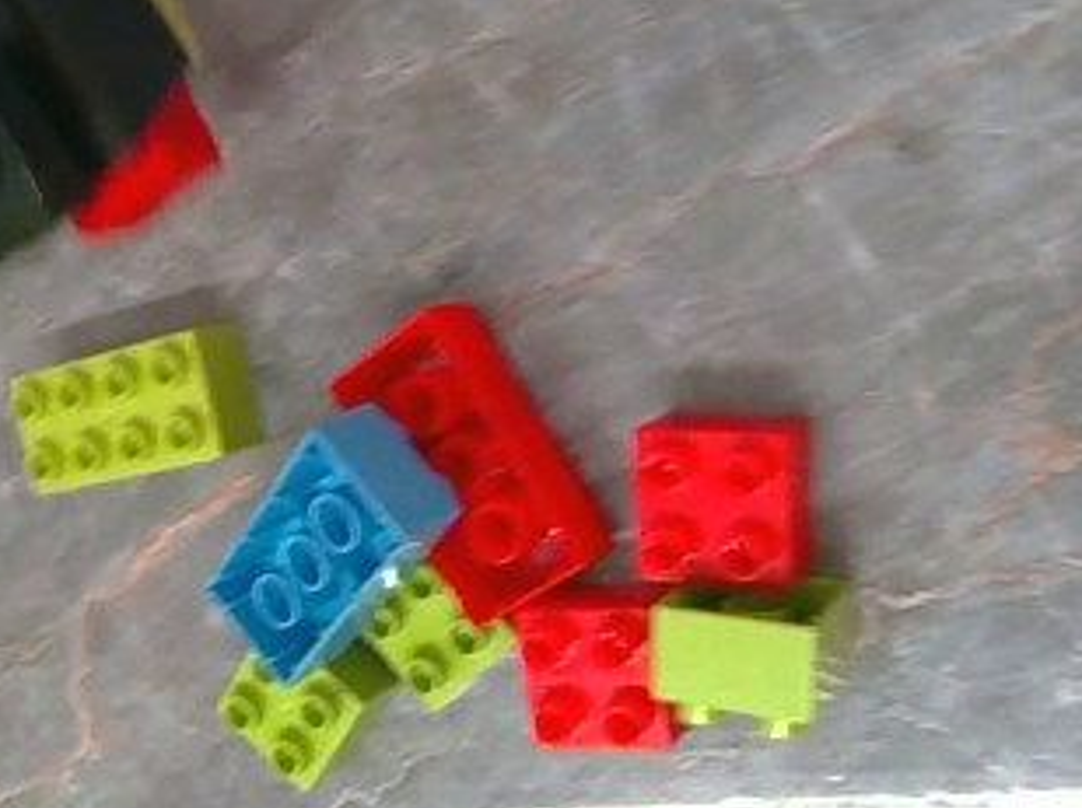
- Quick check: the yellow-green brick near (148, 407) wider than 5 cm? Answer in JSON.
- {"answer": false}
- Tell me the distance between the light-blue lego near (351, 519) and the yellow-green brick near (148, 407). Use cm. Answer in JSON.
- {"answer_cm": 7.2}
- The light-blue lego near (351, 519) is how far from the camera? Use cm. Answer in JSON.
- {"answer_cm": 29.4}
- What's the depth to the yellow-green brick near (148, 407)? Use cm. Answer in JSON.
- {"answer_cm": 33.8}
